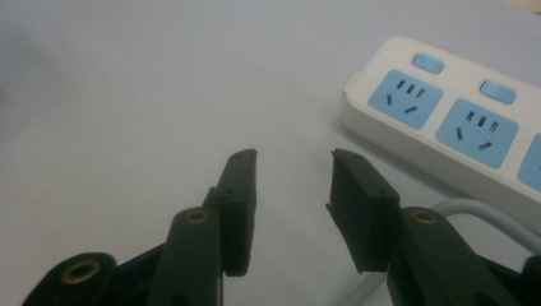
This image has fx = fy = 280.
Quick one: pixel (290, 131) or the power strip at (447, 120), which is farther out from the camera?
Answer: pixel (290, 131)
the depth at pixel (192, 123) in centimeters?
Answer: 21.0
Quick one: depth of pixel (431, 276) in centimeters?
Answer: 5.1
